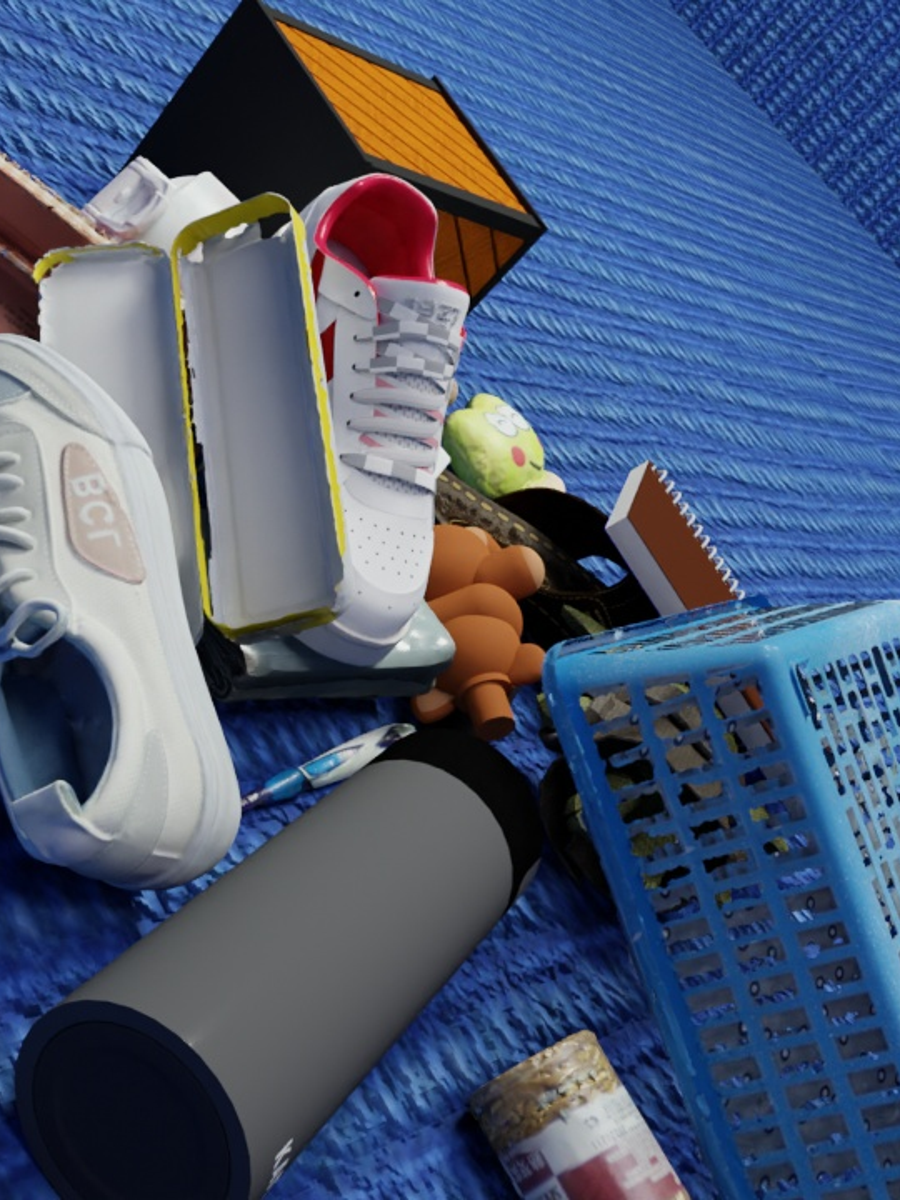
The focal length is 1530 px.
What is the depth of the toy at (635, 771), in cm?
77.0
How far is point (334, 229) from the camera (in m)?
0.739
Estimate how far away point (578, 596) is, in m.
0.842
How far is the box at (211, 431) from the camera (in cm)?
64.4
